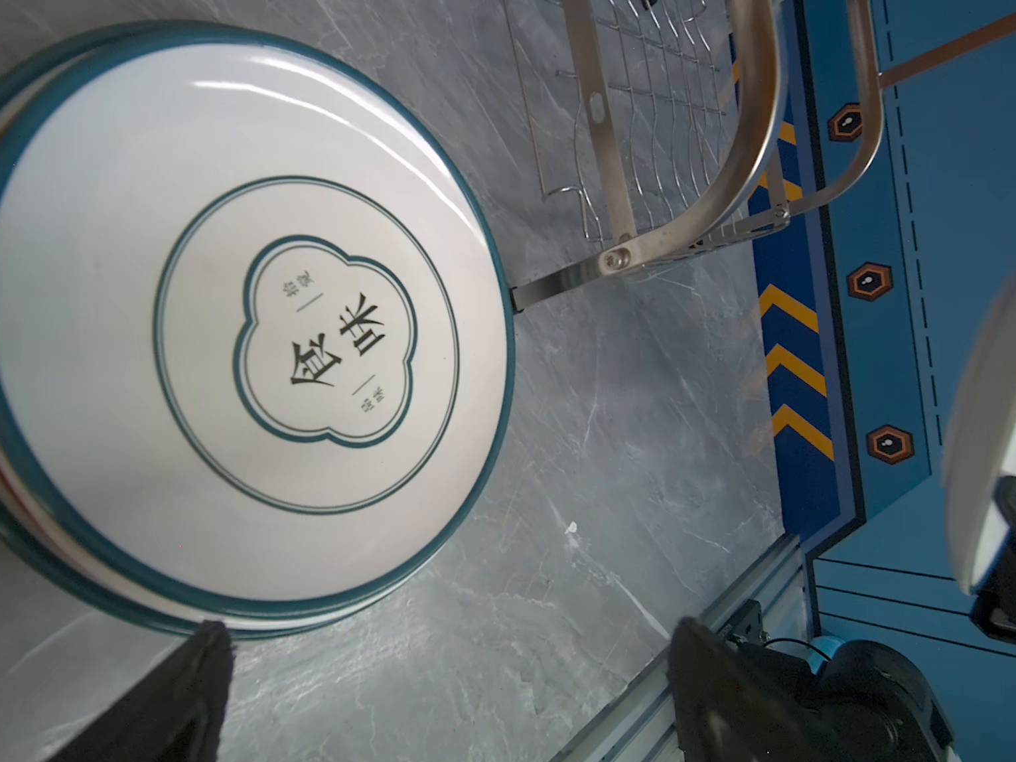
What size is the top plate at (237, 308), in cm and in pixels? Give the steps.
Physical size ≈ 17.1 cm
Edge pixels: (56, 515), (421, 127)
Apparent size = √((421 − 56)² + (515 − 127)²) = 533 px
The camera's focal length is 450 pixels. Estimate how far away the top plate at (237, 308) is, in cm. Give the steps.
Distance = focal length × physical size / apparent size = 450 × 17.1 / 533 = 14.4 cm
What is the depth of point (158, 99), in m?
0.128
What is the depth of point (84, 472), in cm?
11.3
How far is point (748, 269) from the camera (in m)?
0.597
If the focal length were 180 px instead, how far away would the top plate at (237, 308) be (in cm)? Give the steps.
Distance = focal length × physical size / apparent size = 180 × 17.1 / 533 = 5.8 cm
